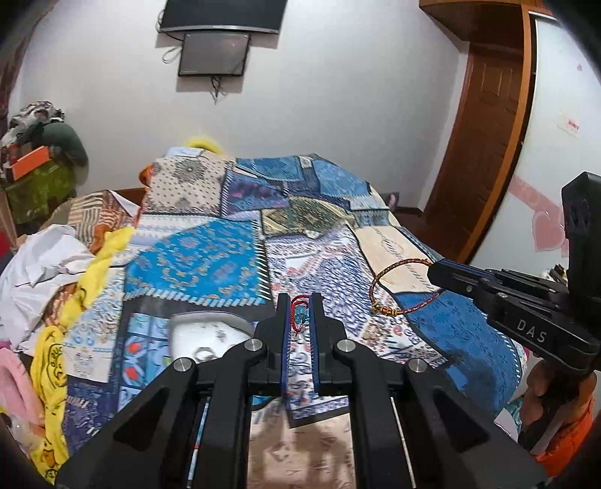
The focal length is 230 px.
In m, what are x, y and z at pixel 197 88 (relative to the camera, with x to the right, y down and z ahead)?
(-0.634, -0.932, 1.067)

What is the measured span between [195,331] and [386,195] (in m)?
1.774

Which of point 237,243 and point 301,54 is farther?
point 301,54

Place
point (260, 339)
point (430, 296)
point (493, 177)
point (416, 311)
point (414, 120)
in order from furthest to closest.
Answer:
1. point (414, 120)
2. point (493, 177)
3. point (430, 296)
4. point (416, 311)
5. point (260, 339)

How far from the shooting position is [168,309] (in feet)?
0.831

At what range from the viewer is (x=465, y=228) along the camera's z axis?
1.633 m

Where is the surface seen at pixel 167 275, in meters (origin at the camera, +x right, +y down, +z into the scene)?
(-0.191, 0.047, 0.287)

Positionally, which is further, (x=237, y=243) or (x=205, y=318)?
(x=237, y=243)

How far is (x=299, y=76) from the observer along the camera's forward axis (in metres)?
1.213

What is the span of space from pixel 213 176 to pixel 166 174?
0.142 m

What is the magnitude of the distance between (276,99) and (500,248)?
1610mm

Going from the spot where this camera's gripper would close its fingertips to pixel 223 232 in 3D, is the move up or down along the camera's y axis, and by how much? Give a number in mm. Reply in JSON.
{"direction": "up", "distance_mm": 55}

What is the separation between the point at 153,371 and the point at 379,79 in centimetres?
192.5

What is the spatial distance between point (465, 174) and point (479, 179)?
170 millimetres

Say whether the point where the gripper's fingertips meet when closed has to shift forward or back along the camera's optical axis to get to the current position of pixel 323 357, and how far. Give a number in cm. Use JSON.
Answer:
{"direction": "back", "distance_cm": 5.8}

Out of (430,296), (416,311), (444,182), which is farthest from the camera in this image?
(444,182)

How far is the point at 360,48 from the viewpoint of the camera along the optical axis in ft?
3.797

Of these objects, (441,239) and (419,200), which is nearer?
(441,239)

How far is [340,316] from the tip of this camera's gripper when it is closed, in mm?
144

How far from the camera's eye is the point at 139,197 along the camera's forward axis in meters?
0.775

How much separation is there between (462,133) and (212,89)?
6.791 feet

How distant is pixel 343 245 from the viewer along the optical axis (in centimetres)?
37.4

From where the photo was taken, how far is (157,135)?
1.145m

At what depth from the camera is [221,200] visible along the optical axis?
61.9 centimetres

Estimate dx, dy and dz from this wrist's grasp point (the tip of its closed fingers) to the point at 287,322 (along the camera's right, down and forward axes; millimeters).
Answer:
(-6, 0, -35)

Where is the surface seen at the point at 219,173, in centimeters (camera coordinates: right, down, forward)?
(-24.5, -20.5, 64.2)

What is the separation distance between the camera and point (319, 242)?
423mm
